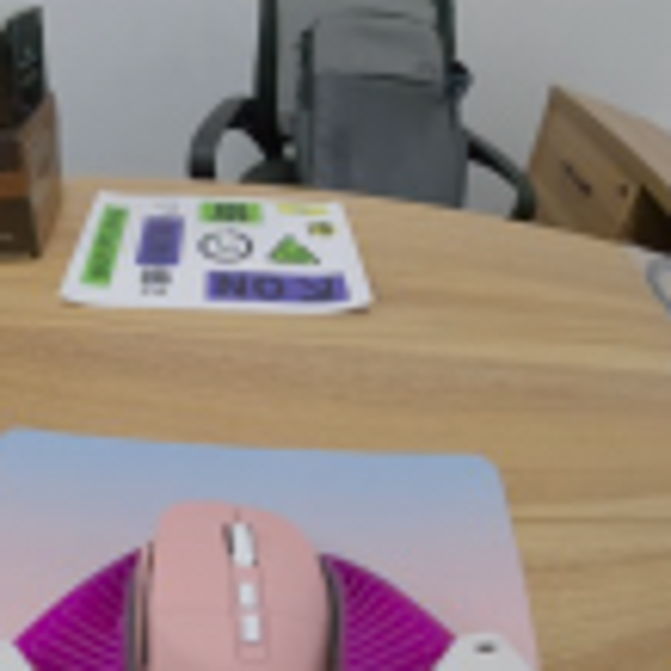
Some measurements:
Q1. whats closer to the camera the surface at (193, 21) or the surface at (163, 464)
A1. Looks like the surface at (163, 464).

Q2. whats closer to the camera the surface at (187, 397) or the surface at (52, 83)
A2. Looks like the surface at (187, 397).

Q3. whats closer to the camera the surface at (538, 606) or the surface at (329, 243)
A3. Looks like the surface at (538, 606).

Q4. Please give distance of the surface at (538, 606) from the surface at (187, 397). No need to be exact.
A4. Looks like 22cm.

